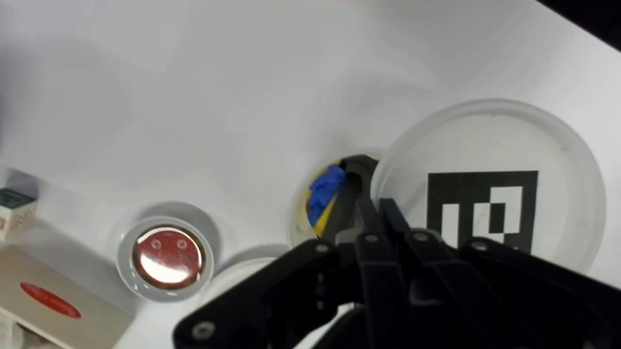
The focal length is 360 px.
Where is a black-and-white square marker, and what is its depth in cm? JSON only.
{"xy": [482, 202], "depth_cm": 18.4}
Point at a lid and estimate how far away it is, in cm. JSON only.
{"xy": [488, 173], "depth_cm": 18.2}
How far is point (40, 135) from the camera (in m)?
0.31
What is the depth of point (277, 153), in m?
0.32
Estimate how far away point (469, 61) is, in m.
0.31
